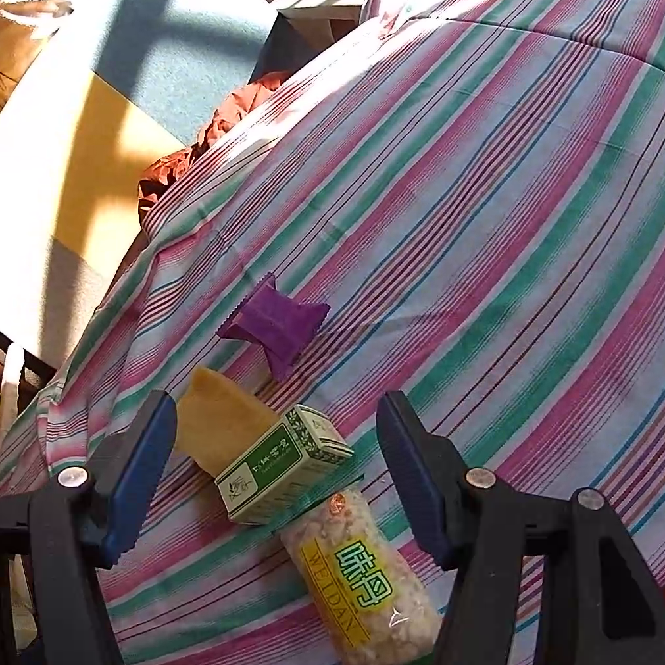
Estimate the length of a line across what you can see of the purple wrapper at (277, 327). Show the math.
True span ≈ 5.2 cm
Endpoints: (239, 304), (307, 346)
Span in pixels = sqrt((307 - 239)^2 + (346 - 304)^2) = 80 px
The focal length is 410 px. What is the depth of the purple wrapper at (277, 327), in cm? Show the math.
Distance from the camera = focal length * true span / span in pixels = 410 * 5.2 / 80 = 26.6 cm
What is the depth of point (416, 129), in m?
0.286
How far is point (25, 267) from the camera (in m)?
0.922
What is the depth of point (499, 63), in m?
0.254
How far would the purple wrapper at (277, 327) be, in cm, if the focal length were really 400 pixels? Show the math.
Distance from the camera = focal length * true span / span in pixels = 400 * 5.2 / 80 = 26.0 cm
